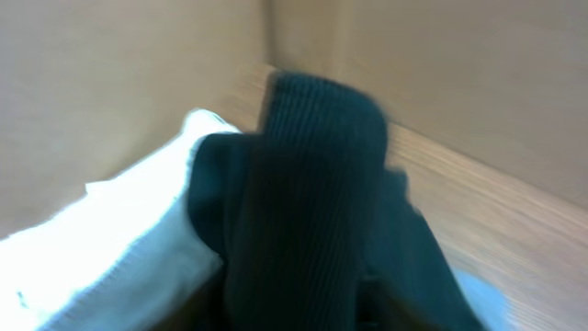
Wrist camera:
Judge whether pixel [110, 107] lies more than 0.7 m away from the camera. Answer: no
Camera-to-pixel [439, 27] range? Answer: 0.280 m
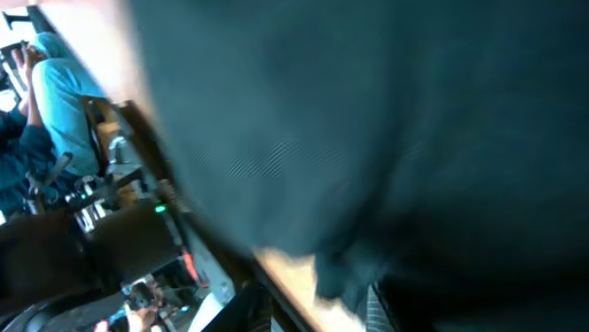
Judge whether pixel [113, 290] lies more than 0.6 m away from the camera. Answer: no
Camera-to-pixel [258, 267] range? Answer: 0.297 m
